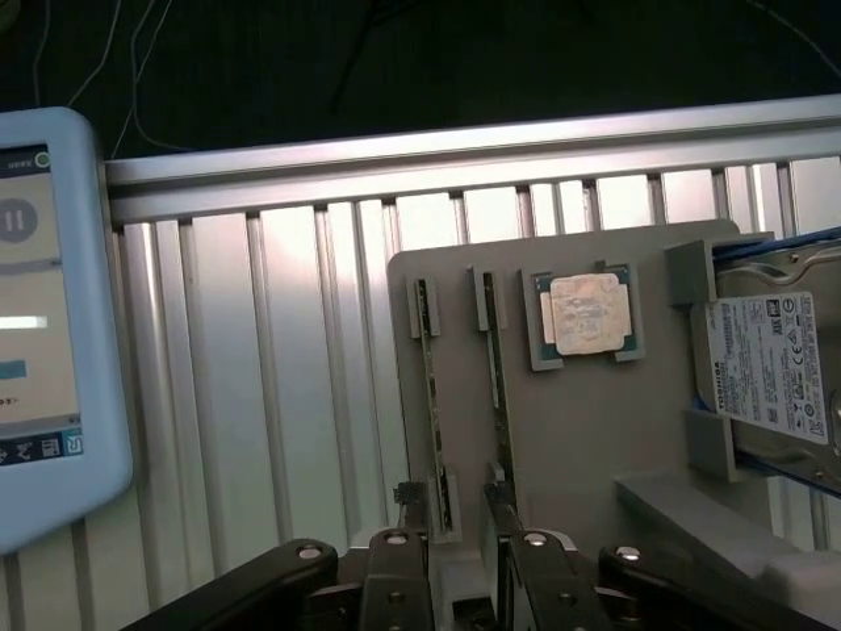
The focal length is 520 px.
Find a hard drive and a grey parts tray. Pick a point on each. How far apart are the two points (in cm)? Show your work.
Hard drive: pixel (766, 342), depth ≈ 23.0 cm
Grey parts tray: pixel (585, 420), depth ≈ 29.6 cm
Difference in the image plane ≈ 7.7 cm
Depth difference = 29.6 − 23.0 = 6.6 cm
Straight-line distance = √(difference in the image plane² + depth difference²) = √(7.7² + 6.6²) = 10.1 cm
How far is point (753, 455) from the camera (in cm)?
25.0
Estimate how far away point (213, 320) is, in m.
0.300
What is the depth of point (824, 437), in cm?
20.3
